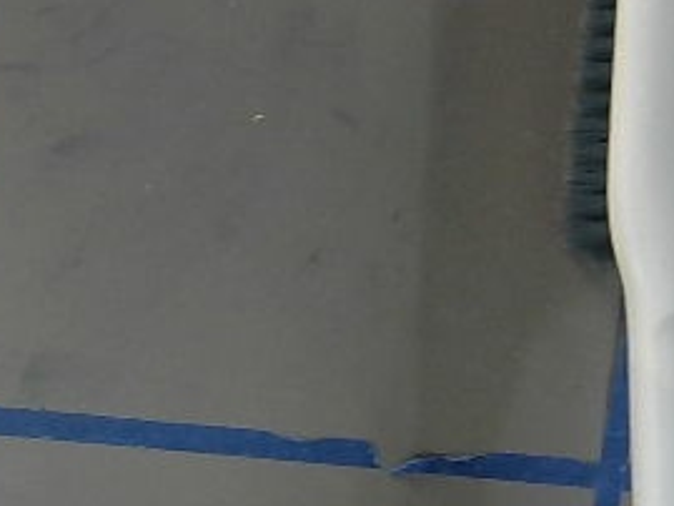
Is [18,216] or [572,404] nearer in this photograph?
[18,216]

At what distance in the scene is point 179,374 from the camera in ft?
1.291

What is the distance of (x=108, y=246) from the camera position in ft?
1.264

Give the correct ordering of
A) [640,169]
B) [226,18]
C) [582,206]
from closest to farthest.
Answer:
[640,169], [226,18], [582,206]

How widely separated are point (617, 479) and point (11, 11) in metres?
0.264

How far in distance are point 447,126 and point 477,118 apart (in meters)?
0.010

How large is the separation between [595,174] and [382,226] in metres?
0.074

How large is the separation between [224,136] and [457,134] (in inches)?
3.09

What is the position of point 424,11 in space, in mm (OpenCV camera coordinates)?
(28, -80, 397)

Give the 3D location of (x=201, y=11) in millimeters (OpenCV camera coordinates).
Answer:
(-45, -79, 384)

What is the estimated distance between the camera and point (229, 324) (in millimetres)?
395

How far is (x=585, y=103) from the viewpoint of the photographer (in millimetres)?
408

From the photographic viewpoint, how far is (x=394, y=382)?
1.336 ft

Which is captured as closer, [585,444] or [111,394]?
[111,394]

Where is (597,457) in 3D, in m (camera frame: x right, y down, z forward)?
(0.090, 0.072, 0.423)

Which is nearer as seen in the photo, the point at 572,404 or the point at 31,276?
the point at 31,276

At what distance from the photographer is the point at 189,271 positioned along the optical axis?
39.1 centimetres

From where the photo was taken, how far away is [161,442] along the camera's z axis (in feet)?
1.294

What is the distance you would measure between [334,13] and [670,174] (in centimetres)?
11.7

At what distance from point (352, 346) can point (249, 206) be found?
0.197 ft

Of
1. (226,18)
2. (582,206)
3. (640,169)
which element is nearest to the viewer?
(640,169)

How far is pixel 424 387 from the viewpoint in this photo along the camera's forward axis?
409 mm

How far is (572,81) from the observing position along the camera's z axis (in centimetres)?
40.8
